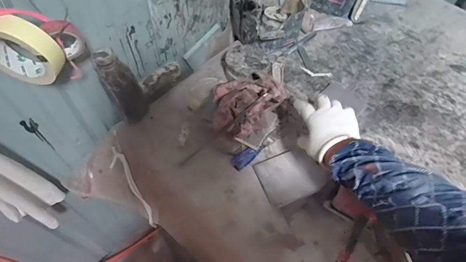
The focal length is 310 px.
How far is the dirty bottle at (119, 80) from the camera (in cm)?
65.2
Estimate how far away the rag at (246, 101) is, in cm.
68.5
